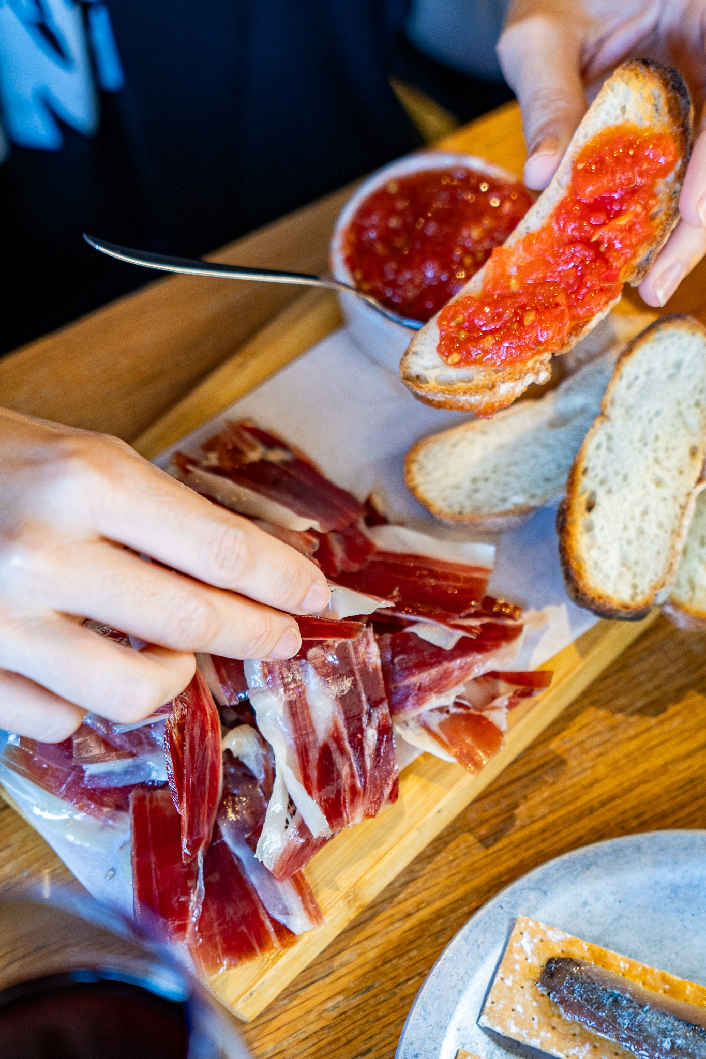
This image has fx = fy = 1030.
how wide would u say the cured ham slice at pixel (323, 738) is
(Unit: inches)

1.7 in

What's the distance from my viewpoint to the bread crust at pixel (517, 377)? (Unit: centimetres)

34.7 cm

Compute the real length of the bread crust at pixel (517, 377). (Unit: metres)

0.139 m

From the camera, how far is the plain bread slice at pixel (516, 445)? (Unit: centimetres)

39.7 cm

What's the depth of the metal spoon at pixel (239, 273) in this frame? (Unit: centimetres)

37.3 cm

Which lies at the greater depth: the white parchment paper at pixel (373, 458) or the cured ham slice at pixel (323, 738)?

the white parchment paper

